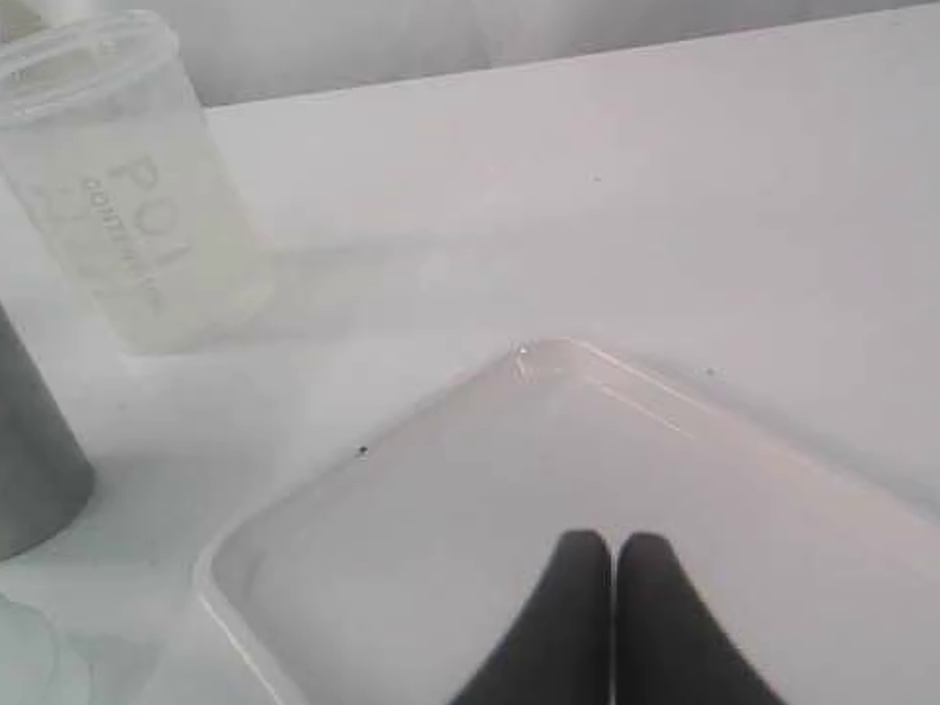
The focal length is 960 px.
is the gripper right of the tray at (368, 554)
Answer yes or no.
yes
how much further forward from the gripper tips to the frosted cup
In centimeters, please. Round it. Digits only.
34
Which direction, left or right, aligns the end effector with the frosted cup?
left
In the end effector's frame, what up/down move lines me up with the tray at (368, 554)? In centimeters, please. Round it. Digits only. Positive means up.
-11
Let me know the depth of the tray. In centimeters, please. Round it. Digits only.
35
